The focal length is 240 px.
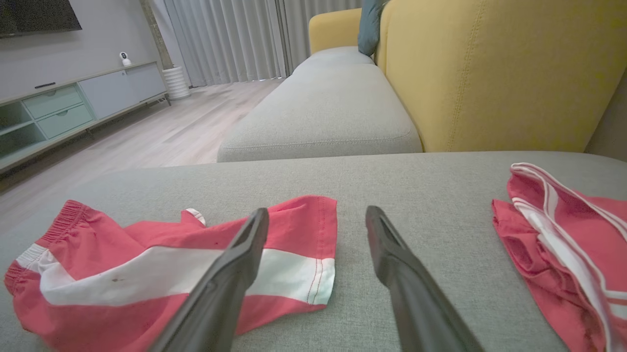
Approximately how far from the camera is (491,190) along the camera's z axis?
0.299 m

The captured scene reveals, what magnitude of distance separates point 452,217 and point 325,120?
0.471 m

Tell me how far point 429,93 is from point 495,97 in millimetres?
157

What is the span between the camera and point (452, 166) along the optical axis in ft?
1.185

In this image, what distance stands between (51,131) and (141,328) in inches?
95.28

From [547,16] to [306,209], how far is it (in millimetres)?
505

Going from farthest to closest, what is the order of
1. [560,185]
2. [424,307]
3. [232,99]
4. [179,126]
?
[232,99]
[179,126]
[560,185]
[424,307]

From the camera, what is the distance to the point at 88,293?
16.3 cm

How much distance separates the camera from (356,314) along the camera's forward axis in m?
0.194

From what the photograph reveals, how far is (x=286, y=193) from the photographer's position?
0.343m

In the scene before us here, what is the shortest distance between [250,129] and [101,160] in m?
1.659

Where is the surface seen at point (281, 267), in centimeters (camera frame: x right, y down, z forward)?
(-2.8, 6.2, 20.8)

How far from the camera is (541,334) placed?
165 mm

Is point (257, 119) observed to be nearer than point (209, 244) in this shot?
No

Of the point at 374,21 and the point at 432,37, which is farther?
the point at 374,21

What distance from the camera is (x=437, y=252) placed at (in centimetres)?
23.0

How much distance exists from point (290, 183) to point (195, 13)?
4126 millimetres

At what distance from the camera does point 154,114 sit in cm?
260.5

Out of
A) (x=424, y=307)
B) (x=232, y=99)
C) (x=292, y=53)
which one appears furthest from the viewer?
(x=292, y=53)

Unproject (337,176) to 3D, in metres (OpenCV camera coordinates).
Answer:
(0.037, -0.030, 0.371)

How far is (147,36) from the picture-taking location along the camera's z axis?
2.875m

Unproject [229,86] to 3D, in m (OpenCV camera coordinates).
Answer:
(-1.225, -1.586, 3.478)
